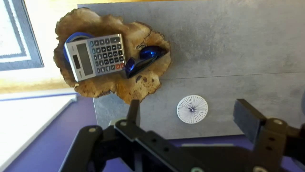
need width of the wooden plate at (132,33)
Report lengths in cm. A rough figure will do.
Around 29cm.
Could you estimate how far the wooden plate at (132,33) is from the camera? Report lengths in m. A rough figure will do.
Around 0.48m.
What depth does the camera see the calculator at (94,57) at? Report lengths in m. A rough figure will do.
Around 0.47m.
